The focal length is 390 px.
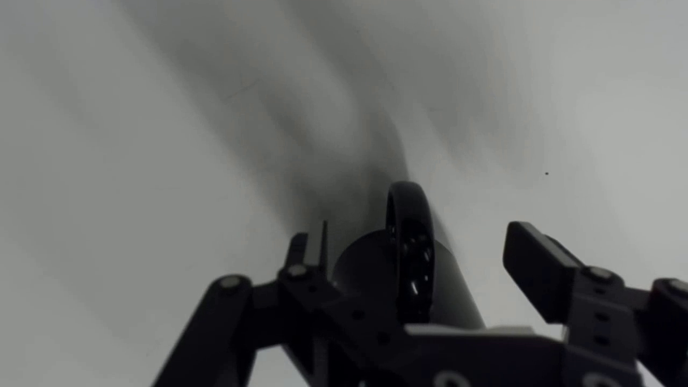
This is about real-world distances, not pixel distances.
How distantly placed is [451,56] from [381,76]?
3.7cm

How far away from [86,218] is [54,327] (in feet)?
0.311

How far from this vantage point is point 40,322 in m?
0.281

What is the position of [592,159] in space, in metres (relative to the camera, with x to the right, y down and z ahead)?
(0.136, -0.020, 0.217)

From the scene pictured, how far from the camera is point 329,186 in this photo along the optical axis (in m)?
0.234

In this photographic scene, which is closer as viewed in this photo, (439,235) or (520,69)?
(520,69)

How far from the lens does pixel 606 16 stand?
19.3 cm

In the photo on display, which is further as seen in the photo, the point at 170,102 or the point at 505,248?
the point at 170,102

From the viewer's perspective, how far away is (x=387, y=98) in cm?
21.5

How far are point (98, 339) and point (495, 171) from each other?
0.293m

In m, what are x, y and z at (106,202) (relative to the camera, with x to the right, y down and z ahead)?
(-0.149, 0.005, 0.247)

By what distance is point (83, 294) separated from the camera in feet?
0.888

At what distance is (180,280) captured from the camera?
262mm

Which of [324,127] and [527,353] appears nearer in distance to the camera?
[527,353]

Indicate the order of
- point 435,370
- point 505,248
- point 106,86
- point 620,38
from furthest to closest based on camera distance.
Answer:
point 106,86, point 620,38, point 505,248, point 435,370

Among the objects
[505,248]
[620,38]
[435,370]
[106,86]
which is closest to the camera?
[435,370]

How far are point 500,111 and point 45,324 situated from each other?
33.5 centimetres

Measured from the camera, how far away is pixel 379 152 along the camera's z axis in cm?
22.5

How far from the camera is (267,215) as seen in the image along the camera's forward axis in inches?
9.55

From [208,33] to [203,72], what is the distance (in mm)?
21

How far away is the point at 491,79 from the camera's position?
0.681 ft

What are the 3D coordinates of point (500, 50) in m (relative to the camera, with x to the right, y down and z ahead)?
(0.080, -0.074, 0.202)

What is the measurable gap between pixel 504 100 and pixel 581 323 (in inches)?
5.76
